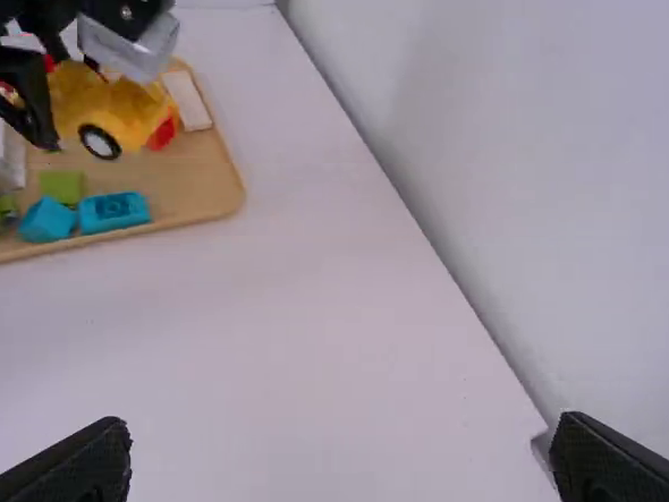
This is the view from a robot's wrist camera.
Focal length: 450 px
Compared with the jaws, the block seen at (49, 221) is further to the left in the image.
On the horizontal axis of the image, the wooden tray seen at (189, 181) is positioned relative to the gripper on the left.
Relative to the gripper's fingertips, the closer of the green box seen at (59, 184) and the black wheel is the black wheel.
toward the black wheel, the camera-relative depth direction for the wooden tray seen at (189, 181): closer
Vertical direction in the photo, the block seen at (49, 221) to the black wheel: up.
